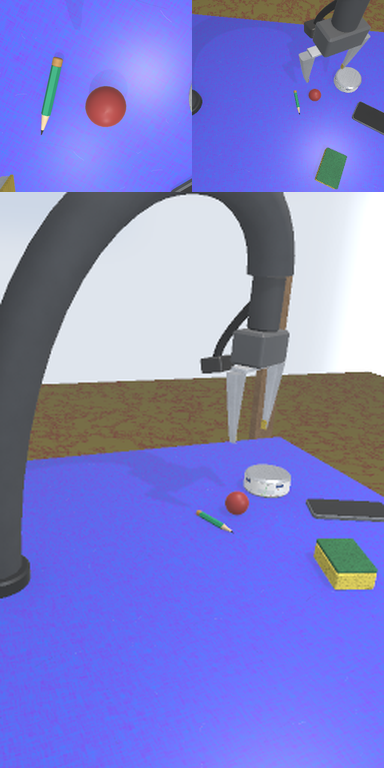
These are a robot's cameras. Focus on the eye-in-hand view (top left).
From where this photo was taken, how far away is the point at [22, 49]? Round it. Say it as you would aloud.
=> twenty-three centimetres
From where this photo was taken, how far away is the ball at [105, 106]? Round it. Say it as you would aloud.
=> twenty centimetres
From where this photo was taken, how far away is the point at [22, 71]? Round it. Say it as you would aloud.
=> twenty-three centimetres
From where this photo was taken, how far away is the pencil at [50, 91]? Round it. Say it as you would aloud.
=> twenty-three centimetres
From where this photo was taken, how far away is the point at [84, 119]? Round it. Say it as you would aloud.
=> twenty-four centimetres
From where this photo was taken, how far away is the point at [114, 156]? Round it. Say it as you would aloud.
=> twenty-five centimetres
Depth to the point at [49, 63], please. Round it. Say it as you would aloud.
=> twenty-three centimetres
